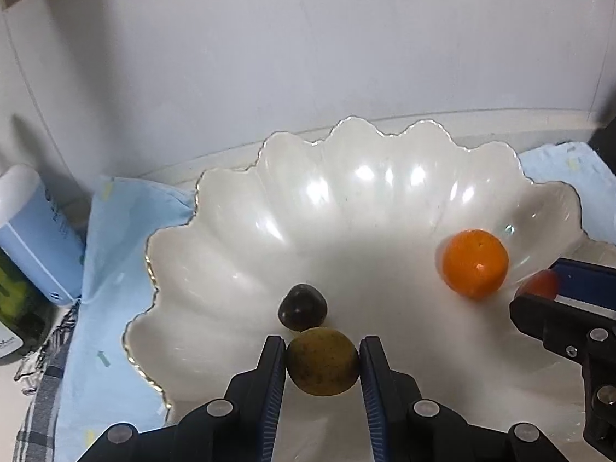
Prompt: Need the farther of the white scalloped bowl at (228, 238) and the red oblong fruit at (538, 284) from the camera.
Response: the white scalloped bowl

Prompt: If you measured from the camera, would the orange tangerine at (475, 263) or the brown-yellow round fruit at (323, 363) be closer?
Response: the brown-yellow round fruit

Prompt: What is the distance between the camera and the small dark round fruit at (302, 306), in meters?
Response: around 0.192 m

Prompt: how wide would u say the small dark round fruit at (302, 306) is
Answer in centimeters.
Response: around 2.8 cm

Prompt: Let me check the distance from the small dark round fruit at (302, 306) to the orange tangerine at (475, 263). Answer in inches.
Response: around 4.3 in

